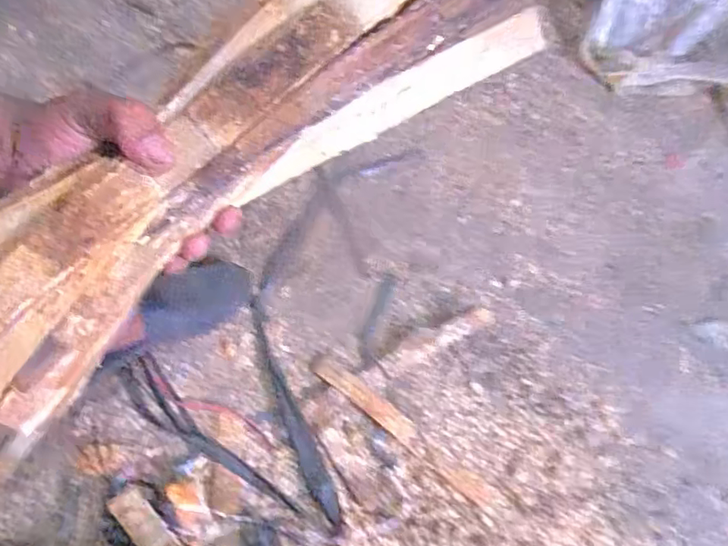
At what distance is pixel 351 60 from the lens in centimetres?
33.2

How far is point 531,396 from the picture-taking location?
0.781m

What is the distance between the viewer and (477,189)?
93.0 cm

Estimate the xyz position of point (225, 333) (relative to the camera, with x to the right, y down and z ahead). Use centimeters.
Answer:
(-19.9, 8.7, 81.8)

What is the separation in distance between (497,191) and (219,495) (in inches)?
23.99

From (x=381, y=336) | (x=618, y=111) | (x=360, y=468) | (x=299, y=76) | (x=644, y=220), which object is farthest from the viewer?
(x=618, y=111)

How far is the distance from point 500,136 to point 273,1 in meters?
0.722

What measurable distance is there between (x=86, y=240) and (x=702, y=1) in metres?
1.127

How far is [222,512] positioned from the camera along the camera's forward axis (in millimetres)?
681

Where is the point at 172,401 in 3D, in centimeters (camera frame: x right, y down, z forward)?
(-25.8, 17.3, 76.4)

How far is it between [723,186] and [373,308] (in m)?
0.625

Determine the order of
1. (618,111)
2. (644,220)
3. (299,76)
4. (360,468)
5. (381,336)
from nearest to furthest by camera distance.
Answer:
(299,76), (360,468), (381,336), (644,220), (618,111)

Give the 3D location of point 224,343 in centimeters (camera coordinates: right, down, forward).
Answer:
(-20.0, 10.1, 81.0)

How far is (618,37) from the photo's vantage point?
1031mm

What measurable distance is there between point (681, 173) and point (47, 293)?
3.216ft

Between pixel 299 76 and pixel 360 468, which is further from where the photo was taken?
pixel 360 468

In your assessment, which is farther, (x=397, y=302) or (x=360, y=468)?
(x=397, y=302)

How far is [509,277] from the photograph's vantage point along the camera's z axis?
856 millimetres

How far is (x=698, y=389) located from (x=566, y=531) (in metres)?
0.279

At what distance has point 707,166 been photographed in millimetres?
962

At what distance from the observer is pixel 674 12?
101.4cm

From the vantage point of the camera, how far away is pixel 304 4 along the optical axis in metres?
0.326

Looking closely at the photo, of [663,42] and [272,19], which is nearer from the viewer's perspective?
[272,19]
